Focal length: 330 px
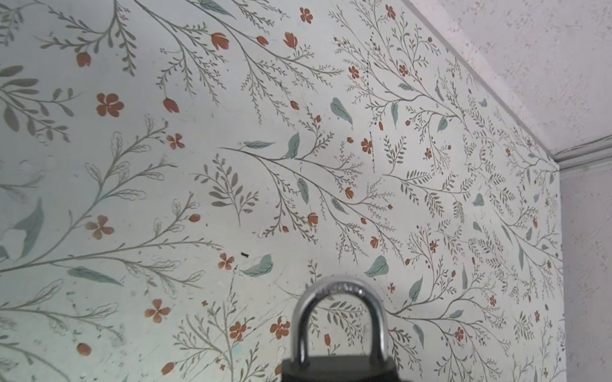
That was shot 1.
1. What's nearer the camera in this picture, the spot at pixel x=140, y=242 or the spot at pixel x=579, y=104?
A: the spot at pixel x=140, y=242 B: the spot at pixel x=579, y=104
A: the spot at pixel x=140, y=242
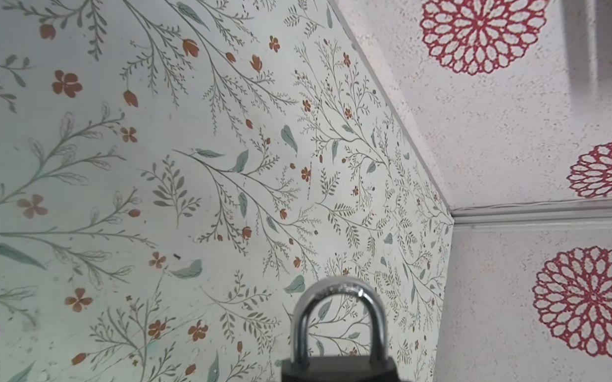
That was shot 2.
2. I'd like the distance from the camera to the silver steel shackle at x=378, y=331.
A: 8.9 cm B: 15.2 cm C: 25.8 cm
A: 8.9 cm
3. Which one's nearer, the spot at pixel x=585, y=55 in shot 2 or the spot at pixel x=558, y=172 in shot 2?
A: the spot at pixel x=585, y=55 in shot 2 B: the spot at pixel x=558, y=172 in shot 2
A: the spot at pixel x=585, y=55 in shot 2
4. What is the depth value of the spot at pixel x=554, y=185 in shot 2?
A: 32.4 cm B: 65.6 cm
B: 65.6 cm
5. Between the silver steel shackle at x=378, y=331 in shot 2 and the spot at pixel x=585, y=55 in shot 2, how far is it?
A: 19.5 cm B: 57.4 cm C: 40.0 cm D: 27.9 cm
B: 57.4 cm
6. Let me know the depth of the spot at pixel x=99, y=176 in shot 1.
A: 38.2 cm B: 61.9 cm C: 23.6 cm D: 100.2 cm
C: 23.6 cm
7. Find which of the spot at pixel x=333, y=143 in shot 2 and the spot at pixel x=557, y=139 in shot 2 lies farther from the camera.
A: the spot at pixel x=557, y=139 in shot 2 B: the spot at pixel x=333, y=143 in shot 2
A: the spot at pixel x=557, y=139 in shot 2
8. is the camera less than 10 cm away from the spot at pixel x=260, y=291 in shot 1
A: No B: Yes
A: No
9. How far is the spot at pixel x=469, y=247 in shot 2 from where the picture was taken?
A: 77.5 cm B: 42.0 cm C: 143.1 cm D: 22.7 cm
A: 77.5 cm
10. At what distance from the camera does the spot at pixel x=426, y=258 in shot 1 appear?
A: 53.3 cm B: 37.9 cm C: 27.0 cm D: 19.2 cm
B: 37.9 cm
